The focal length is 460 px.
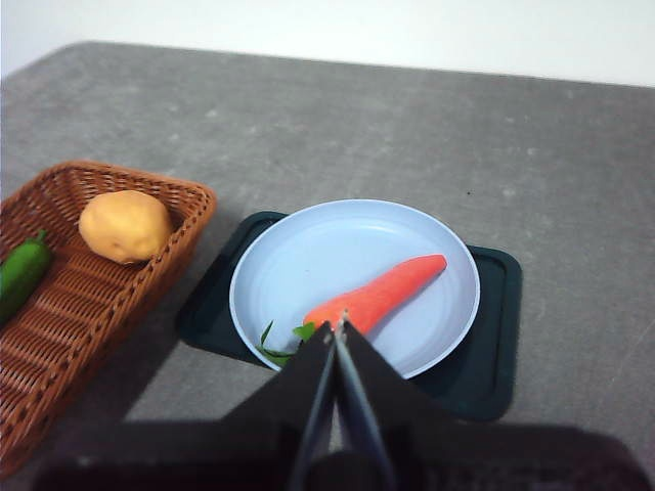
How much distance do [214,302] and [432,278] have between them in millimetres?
186

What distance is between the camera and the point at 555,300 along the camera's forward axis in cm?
38.0

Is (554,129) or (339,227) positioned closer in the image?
(339,227)

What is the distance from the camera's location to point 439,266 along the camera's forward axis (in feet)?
1.260

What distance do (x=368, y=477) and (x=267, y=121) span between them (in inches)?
22.74

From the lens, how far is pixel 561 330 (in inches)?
14.11

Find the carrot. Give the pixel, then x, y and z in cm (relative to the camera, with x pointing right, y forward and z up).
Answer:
[378, 295], at (3.2, 34.5, -3.8)

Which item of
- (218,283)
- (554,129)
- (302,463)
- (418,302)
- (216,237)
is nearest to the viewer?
(302,463)

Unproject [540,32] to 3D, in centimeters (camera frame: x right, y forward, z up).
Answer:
(27.4, 62.0, 28.4)

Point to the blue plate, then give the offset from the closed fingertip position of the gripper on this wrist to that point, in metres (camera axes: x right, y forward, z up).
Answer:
[298,257], offset (-0.034, 0.289, 0.018)

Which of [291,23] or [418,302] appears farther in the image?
[291,23]

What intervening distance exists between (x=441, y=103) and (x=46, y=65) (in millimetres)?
682

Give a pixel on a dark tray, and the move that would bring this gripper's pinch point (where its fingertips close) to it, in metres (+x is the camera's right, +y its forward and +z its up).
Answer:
(491, 339), offset (0.117, 0.228, -0.043)

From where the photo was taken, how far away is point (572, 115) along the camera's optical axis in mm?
577

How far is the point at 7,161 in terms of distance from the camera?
0.585m

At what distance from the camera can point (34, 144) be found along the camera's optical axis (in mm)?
611

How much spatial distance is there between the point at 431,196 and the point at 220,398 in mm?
285

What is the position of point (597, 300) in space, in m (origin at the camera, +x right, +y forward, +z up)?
(0.212, 0.377, -0.046)

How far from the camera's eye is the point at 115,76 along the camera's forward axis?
2.466ft

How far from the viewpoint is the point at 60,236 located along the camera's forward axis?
44.5 centimetres
